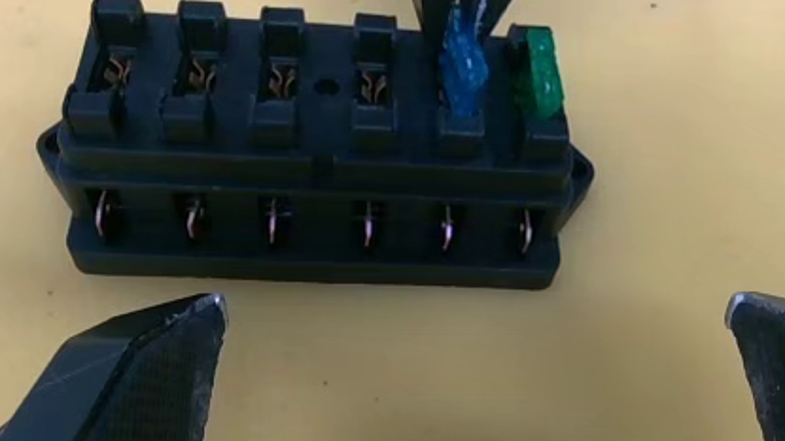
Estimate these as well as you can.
> How far do you reckon the fuse box is from the blue fuse, in millimeters?
They're about 29 millimetres apart.
> Tell me the distance from the camera to the fuse box. Measure in millimeters.
It's 127 millimetres away.
> Estimate the camera's range to the blue fuse. Measure in millimeters.
I'd say 125 millimetres.
> how long is the blue fuse actually, not in the image
Measure in millimeters.
Somewhere around 20 millimetres.
